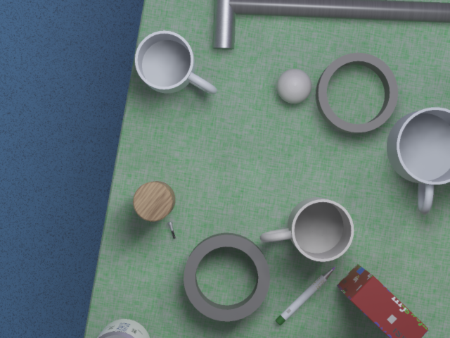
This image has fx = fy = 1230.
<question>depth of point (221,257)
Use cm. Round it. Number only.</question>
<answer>153</answer>
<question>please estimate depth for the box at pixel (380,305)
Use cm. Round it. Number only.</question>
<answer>137</answer>
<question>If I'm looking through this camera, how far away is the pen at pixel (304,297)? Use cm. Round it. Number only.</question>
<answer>152</answer>
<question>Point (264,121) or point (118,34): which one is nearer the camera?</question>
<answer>point (264,121)</answer>
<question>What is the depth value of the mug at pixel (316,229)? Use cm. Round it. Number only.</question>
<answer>153</answer>
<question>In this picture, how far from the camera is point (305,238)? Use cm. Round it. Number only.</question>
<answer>153</answer>
